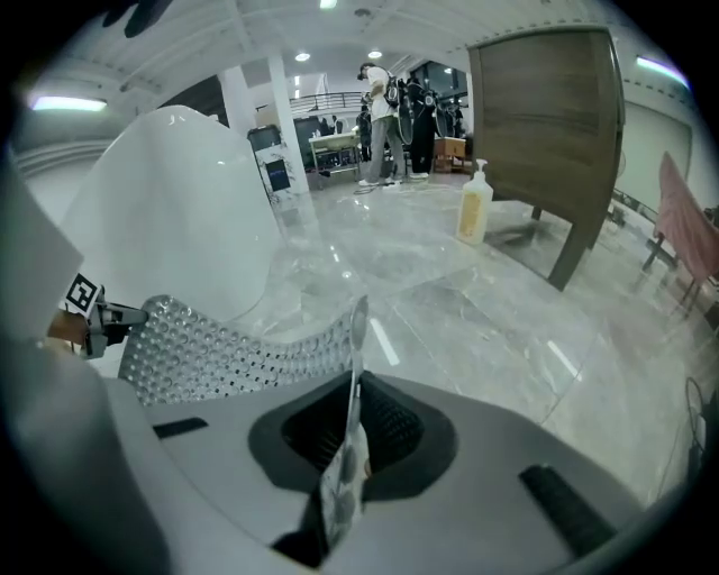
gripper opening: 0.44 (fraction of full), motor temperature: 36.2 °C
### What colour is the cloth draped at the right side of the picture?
The cloth is pink.

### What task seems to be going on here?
Handling a clear, bumpy sheet

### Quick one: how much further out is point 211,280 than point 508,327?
2.0 inches.

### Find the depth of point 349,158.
102.0 inches.

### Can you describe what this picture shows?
A fisheye view from a gripper shows a clear bumpy sheet held up close, a pump bottle and a brown panel on a shiny grey surface, and people standing in a bright room behind.

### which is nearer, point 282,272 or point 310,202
Point 282,272.

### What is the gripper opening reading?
The gripper opening reads 0.44 of full.

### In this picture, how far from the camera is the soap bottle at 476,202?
19.0 inches.

